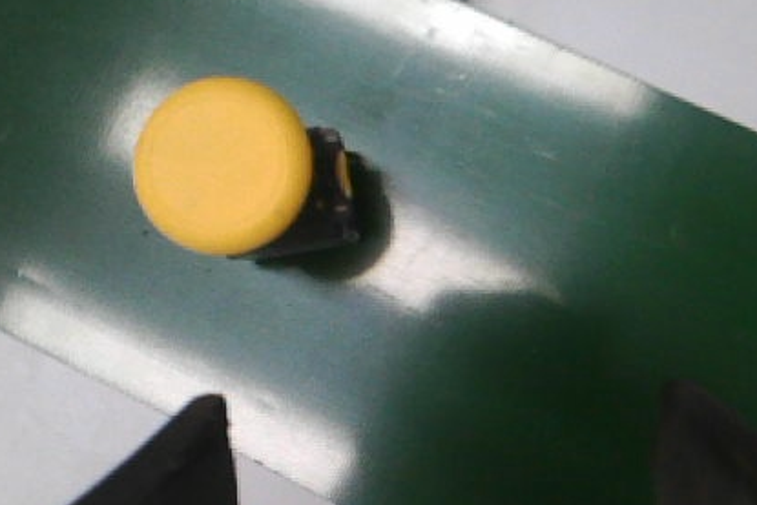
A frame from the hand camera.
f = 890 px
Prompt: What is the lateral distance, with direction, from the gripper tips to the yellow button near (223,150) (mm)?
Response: I'd say 46 millimetres to the left.

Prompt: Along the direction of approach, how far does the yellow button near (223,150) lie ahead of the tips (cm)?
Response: About 7.7 centimetres.

